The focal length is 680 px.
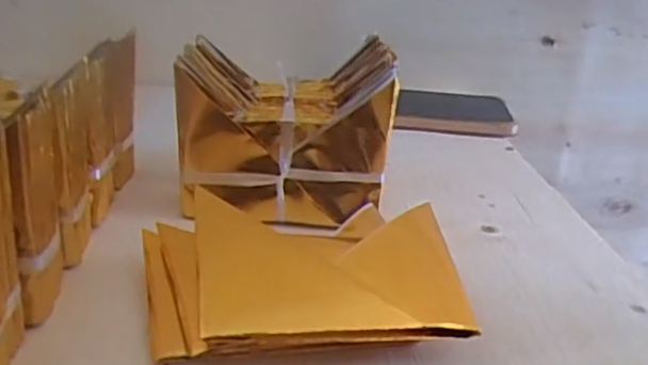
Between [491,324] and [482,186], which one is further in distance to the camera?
[482,186]

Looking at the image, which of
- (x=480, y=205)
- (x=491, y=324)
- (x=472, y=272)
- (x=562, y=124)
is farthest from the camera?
(x=562, y=124)

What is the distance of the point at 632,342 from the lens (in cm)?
25.7

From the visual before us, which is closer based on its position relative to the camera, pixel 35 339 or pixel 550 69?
pixel 35 339

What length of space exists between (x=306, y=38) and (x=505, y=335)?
34.7cm

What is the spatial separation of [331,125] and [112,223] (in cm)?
11.4

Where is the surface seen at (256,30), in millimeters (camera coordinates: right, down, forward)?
(-54, -121, 546)

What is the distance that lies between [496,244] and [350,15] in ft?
0.883

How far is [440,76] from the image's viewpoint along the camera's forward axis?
54.5 cm

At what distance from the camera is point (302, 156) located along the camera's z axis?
12.42 inches

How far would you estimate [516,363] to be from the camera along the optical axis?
24.2cm

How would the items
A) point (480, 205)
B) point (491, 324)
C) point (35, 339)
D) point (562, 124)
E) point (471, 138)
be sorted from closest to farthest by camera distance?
point (35, 339) → point (491, 324) → point (480, 205) → point (471, 138) → point (562, 124)

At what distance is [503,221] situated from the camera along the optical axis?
1.150 feet

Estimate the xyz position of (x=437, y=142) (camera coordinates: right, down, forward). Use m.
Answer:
(0.078, -0.027, 0.468)

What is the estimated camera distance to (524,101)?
22.73 inches

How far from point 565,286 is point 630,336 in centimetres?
3.7

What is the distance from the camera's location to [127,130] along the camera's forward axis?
35.8cm

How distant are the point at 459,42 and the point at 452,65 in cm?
1.9

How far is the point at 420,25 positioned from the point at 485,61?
6.3cm

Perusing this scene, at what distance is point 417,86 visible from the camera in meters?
0.547

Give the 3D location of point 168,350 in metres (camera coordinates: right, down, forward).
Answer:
(-0.052, 0.056, 0.230)

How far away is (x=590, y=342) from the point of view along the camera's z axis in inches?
10.05
